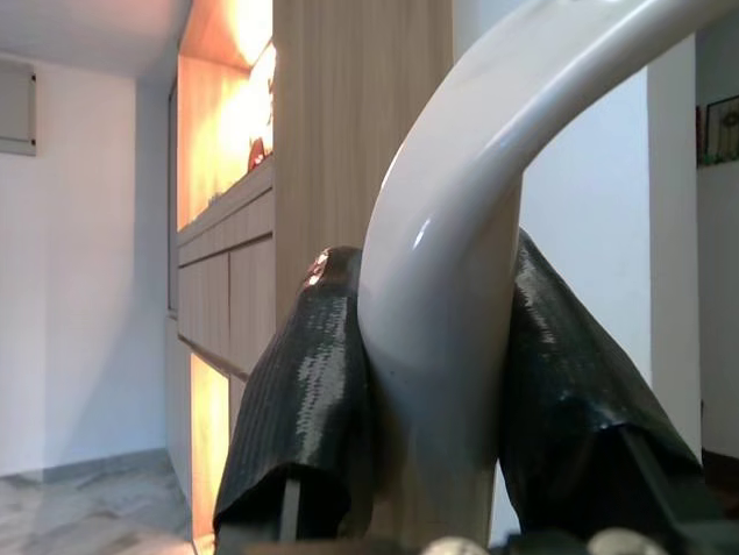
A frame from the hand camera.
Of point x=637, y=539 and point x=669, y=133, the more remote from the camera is point x=669, y=133.
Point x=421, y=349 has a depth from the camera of 61 mm.
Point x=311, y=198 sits 965 mm from the camera.
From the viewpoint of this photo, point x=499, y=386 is 65 mm away.
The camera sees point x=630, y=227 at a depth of 811 mm.
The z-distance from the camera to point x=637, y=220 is 802 mm.
